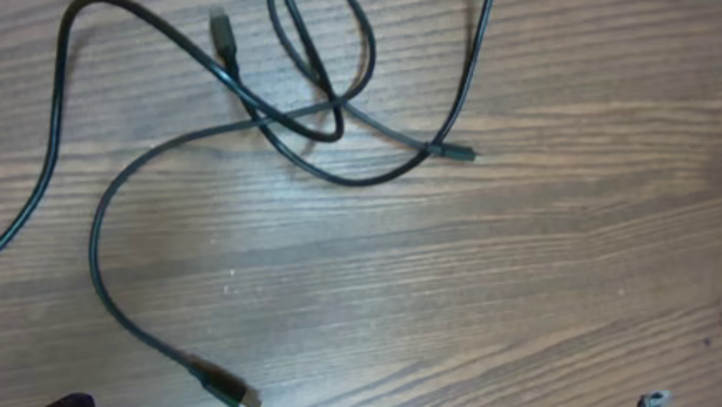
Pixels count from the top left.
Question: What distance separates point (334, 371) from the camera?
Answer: Roughly 0.351 metres

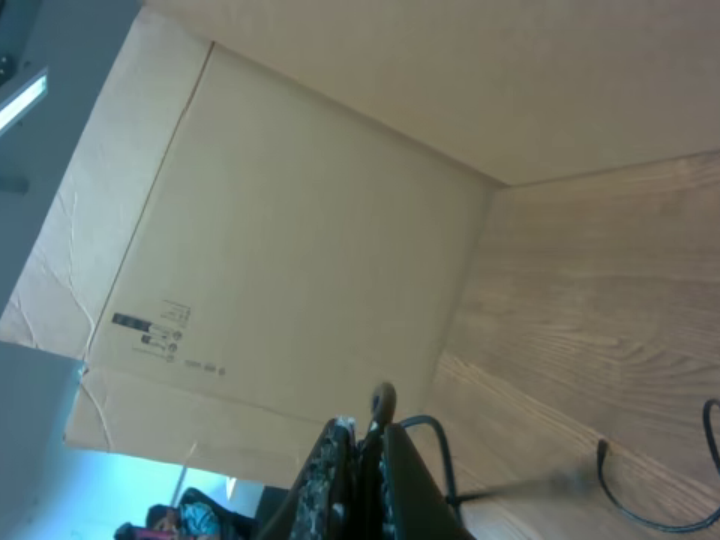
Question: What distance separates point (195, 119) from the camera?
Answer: Roughly 0.918 metres

